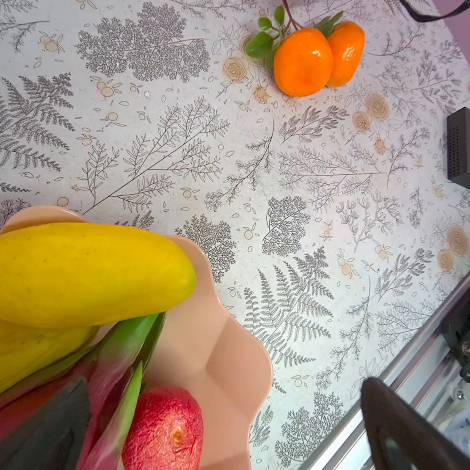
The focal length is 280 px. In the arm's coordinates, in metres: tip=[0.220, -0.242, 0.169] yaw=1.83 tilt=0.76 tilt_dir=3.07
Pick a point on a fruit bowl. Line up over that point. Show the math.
Fruit bowl: at (210, 358)
Where the gripper would land: (176, 343)
Offset right in the picture ≈ 0.026 m
Offset up in the picture ≈ -0.010 m
Picture right, in the arm's axes = (cos(yaw), sin(yaw)) = (cos(1.83), sin(1.83)) = (-0.256, 0.967)
Picture up, in the arm's axes = (-sin(yaw), cos(yaw)) = (-0.967, -0.256)
Move = offset right × picture right + offset up × picture up = 0.026 × (-0.256, 0.967) + (-0.010) × (-0.967, -0.256) = (0.003, 0.028) m
Target = tip + move = (0.220, -0.242) + (0.003, 0.028) = (0.223, -0.214) m
Length of the move = √(0.003² + 0.028²) = 0.028 m
Lined up before the move (within 0.02 m)? 0.028 ≥ 0.02, so no
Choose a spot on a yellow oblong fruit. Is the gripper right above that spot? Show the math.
Yellow oblong fruit: at (63, 275)
Where the gripper would land: (176, 343)
Offset right in the picture ≈ -0.069 m
Offset up in the picture ≈ 0.042 m
Picture right, in the arm's axes = (cos(yaw), sin(yaw)) = (cos(1.83), sin(1.83)) = (-0.256, 0.967)
Picture up, in the arm's axes = (-sin(yaw), cos(yaw)) = (-0.967, -0.256)
Move = offset right × picture right + offset up × picture up = -0.069 × (-0.256, 0.967) + 0.042 × (-0.967, -0.256) = (-0.023, -0.077) m
Target = tip + move = (0.220, -0.242) + (-0.023, -0.077) = (0.197, -0.319) m
Length of the move = √((-0.023)² + (-0.077)²) = 0.080 m
Lined up (within 0.02 m)? 0.080 ≥ 0.02, so no
